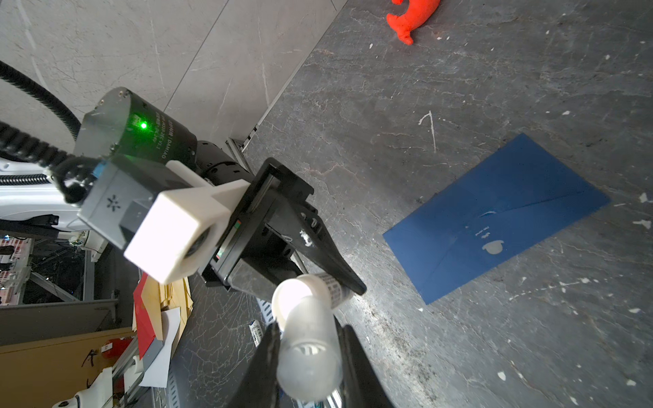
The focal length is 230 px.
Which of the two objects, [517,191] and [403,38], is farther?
[403,38]

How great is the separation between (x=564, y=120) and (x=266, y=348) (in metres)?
0.405

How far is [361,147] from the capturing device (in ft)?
1.406

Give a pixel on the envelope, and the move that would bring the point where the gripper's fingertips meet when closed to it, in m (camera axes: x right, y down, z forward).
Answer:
(495, 218), offset (0.236, -0.033, 0.198)

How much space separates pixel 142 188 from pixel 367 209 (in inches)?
13.69

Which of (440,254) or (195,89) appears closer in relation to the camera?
(440,254)

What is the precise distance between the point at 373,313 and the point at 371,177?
0.684 feet

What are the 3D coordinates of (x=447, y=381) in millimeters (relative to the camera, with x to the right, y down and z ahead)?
(170, 208, 286)

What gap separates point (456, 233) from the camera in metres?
0.312

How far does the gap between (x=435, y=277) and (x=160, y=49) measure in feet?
2.169

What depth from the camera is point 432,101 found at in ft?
1.223

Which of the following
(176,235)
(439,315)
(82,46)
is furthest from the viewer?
(82,46)

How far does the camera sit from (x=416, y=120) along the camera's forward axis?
14.96 inches

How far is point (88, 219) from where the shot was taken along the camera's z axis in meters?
0.088

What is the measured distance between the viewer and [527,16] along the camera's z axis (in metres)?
0.323

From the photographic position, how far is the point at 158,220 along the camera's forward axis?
0.086 meters

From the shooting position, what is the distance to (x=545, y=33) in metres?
0.307

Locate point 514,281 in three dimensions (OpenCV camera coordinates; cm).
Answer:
(24.0, 8.5, 27.1)
